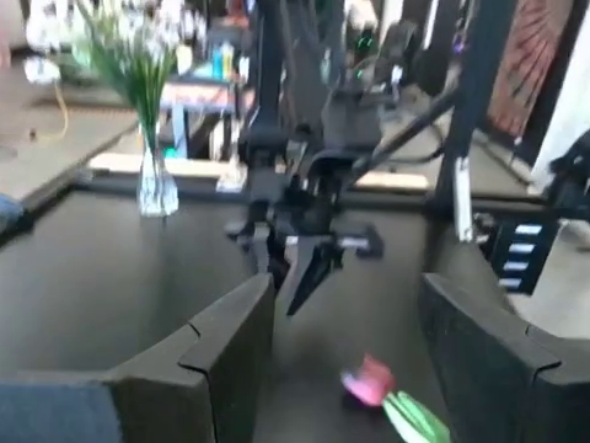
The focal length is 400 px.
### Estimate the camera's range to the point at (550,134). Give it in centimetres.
284.1 cm

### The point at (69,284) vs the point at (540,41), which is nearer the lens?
the point at (69,284)

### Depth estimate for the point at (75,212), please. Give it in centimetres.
71.8 cm

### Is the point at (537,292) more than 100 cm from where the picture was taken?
yep

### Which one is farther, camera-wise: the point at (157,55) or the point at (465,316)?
the point at (157,55)

